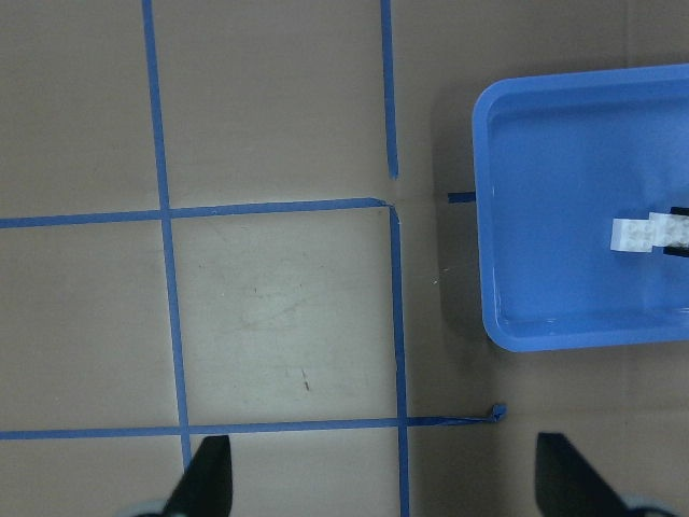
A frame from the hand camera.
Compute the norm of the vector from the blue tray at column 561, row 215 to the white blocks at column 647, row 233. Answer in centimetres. My estimate is 8.2 centimetres.
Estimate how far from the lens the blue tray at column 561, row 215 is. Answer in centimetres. Its depth is about 51.5 centimetres.
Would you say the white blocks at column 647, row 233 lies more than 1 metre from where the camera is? no
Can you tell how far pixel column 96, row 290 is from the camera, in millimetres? Looks like 537 millimetres.
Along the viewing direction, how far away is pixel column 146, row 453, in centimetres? Around 55.5 centimetres.
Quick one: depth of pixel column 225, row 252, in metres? 0.529 metres or so.
